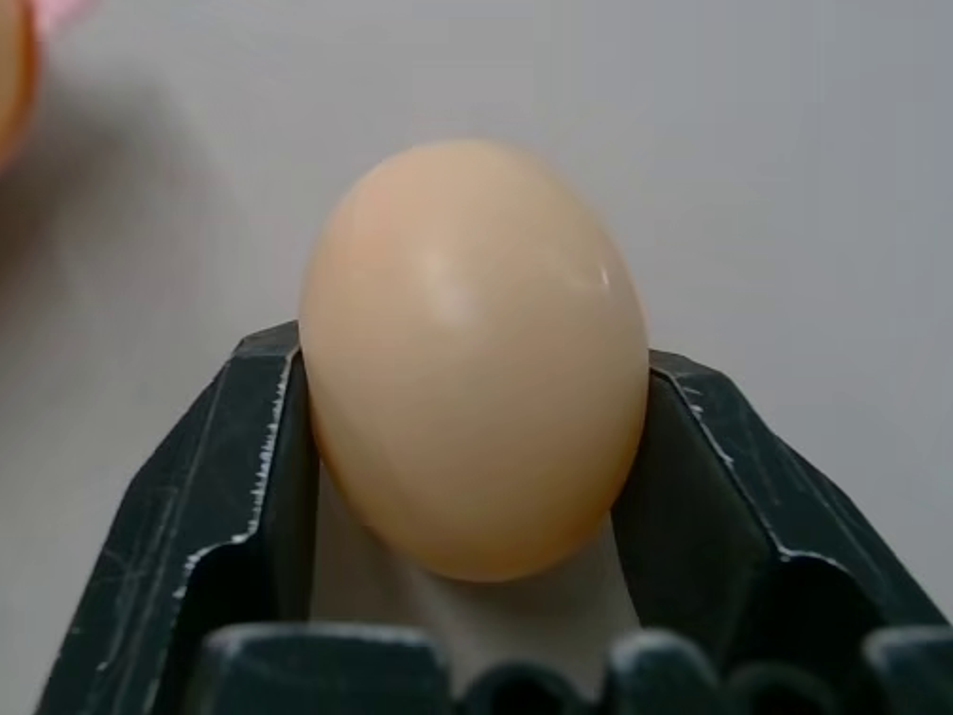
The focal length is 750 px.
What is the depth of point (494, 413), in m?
0.071
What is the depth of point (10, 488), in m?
0.096
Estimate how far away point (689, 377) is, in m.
0.079
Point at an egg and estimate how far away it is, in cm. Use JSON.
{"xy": [473, 331], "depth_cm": 7.2}
